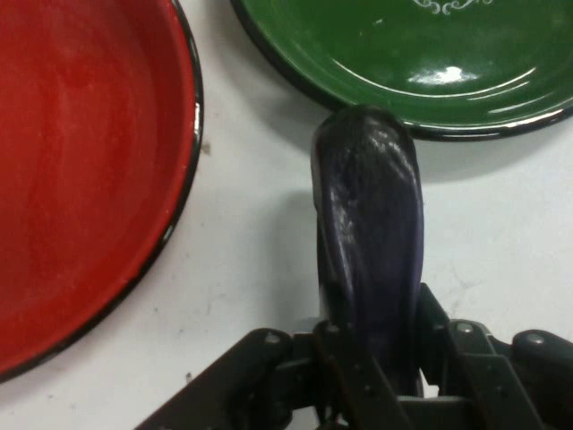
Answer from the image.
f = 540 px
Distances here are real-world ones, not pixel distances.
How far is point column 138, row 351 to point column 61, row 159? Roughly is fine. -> 10 centimeters
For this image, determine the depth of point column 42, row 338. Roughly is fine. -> 22 centimeters
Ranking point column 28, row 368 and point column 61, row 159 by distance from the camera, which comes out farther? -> Point column 61, row 159
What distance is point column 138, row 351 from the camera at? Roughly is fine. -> 25 centimeters
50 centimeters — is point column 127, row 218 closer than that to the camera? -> Yes
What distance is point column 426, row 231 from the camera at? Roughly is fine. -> 26 centimeters
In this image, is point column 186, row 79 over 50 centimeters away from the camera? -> No
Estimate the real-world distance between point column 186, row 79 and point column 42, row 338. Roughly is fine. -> 12 centimeters
